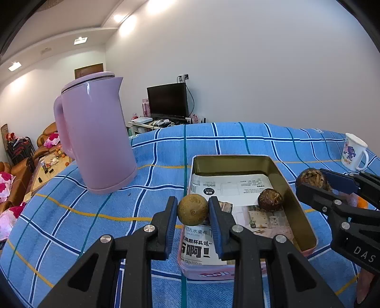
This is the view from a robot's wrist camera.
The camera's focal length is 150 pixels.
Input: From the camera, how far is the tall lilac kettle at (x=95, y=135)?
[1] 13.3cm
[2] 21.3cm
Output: 2
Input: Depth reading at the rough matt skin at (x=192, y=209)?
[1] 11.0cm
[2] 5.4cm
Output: 1
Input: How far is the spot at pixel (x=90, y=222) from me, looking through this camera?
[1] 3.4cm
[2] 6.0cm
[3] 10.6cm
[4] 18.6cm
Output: 4
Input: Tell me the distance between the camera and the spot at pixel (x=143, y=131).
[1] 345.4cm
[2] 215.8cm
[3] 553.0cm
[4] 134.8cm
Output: 2
